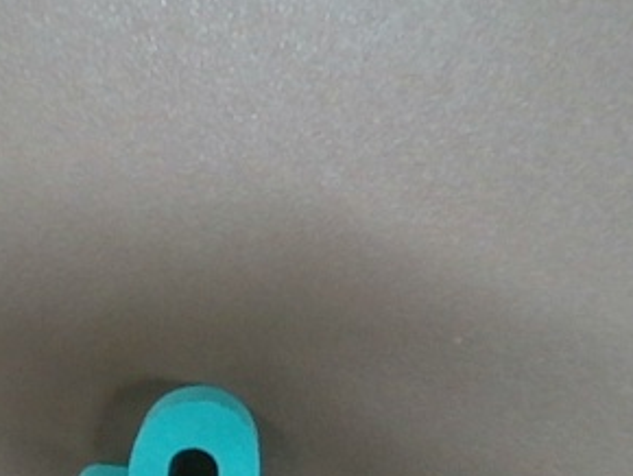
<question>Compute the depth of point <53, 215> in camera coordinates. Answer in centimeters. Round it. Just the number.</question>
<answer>14</answer>
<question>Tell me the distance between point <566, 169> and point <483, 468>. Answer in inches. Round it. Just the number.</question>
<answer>2</answer>
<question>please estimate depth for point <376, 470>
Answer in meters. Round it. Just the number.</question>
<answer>0.15</answer>
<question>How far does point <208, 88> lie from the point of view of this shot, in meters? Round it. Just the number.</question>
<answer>0.14</answer>
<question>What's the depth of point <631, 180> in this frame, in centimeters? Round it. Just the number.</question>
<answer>15</answer>
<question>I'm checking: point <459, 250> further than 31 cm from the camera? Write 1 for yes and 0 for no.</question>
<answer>0</answer>
